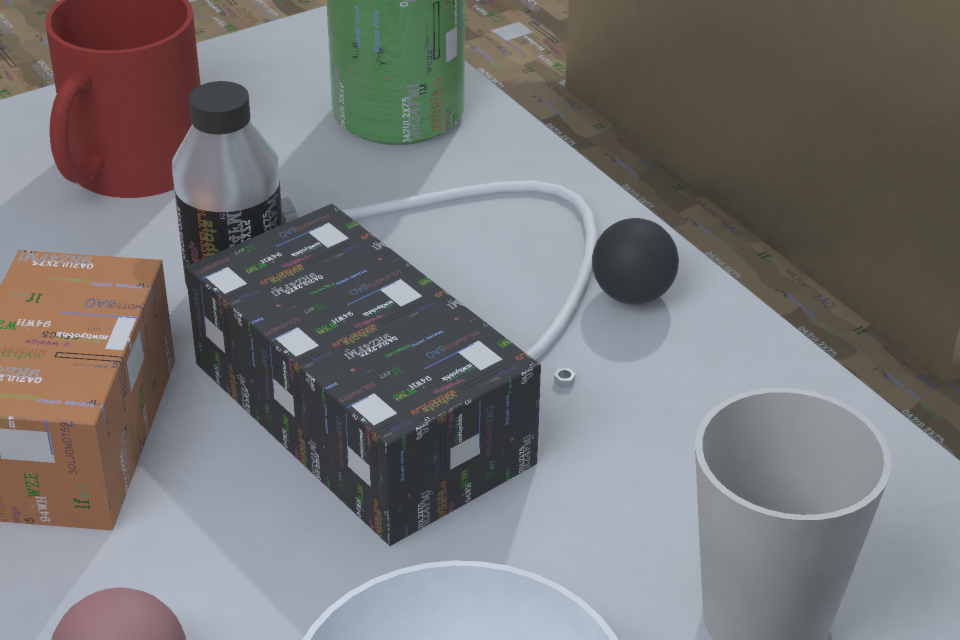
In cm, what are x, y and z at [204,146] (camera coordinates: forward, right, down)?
(89.8, -13.9, -8.7)

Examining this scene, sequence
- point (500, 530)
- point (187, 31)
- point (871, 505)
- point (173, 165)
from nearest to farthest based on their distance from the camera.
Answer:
point (871, 505), point (500, 530), point (173, 165), point (187, 31)

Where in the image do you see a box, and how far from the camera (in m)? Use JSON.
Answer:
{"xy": [365, 370], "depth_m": 0.828}

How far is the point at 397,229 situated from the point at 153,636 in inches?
14.41

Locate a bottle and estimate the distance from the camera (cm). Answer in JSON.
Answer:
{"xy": [223, 175], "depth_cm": 89.9}

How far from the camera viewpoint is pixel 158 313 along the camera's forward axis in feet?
2.922

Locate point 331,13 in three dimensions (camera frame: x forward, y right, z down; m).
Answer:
(1.061, -0.088, -0.182)

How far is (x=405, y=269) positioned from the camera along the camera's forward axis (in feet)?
2.919

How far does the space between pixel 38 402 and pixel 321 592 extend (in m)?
0.154

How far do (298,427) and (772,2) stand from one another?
1.297 meters

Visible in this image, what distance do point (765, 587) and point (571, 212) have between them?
0.357 metres

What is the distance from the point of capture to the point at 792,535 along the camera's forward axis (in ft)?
2.329

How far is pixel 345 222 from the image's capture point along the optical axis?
921mm

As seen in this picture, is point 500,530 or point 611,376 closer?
point 500,530

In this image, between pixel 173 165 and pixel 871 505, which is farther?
pixel 173 165

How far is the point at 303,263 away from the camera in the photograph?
0.893 meters

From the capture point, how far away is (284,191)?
3.468ft

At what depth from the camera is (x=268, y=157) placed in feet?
2.997

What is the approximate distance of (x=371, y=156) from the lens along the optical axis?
1.087 m
